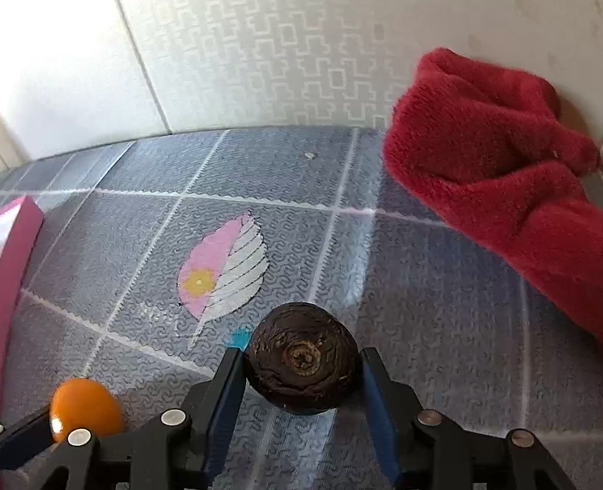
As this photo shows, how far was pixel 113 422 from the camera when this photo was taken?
0.339 ft

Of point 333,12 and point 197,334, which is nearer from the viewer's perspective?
point 197,334

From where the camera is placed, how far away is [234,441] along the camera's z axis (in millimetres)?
109

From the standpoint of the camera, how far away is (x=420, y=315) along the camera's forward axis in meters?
0.133

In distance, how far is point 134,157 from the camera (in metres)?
0.257

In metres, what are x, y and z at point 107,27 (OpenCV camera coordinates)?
(-0.164, -0.191, 0.194)

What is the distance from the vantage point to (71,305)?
163 mm

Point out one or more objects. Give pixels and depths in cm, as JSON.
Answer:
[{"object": "red towel", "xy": [550, 218], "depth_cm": 10.6}, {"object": "dark brown round fruit", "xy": [302, 356], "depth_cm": 10.7}]

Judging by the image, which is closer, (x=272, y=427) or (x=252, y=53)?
(x=272, y=427)

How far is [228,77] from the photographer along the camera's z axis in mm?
227

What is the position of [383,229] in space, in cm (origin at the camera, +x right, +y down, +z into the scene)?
(4.2, -0.8, 16.5)

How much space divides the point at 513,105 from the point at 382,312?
0.440ft

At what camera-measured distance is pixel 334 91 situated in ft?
0.725

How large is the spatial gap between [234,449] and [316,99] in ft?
0.752

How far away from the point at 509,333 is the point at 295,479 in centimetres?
11.0

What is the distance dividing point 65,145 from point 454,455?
45.4cm

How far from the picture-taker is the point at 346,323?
13.5cm

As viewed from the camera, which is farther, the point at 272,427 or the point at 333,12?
the point at 333,12
